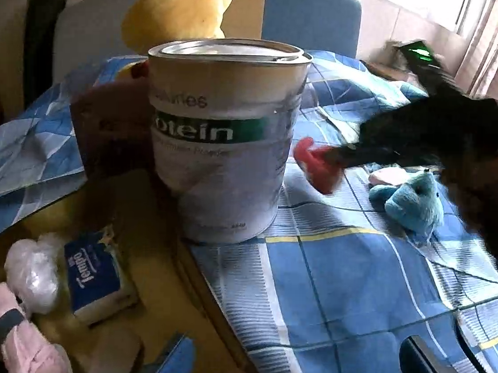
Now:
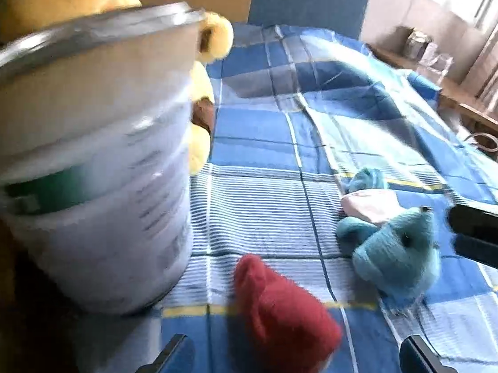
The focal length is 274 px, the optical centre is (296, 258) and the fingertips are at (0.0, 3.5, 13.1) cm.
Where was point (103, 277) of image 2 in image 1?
[243, 201]
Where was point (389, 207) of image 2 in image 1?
[403, 176]
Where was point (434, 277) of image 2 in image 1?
[440, 215]
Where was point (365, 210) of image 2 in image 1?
[387, 179]
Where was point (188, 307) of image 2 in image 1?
[284, 237]
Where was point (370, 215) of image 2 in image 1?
[391, 181]
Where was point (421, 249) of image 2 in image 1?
[429, 195]
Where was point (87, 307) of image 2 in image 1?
[204, 237]
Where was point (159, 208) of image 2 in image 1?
[284, 158]
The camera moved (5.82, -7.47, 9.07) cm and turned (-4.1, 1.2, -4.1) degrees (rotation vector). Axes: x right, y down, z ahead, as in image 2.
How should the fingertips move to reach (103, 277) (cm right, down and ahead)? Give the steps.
Same point in image 1: (243, 201)
Lens distortion: too large to triangulate
Depth by eye ≈ 11.8 cm
Right of the camera ≈ -10.2 cm
Down from the camera ≈ 1.0 cm
Offset = (right, down, depth) − fingertips = (-10.2, 1.0, 11.8) − (0.0, 3.5, 13.1) = (-10.2, -2.5, -1.3) cm
Would the fingertips close on that exact spot? no
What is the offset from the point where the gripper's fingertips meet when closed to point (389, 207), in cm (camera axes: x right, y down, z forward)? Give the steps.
Same point in image 1: (403, 176)
Lens distortion: too large to triangulate
Depth by eye ≈ 23.3 cm
Right of the camera ≈ 8.3 cm
Down from the camera ≈ -4.6 cm
Offset = (right, down, depth) − fingertips = (8.3, -4.6, 23.3) − (0.0, 3.5, 13.1) = (8.3, -8.1, 10.2) cm
Would the fingertips close on that exact spot? no
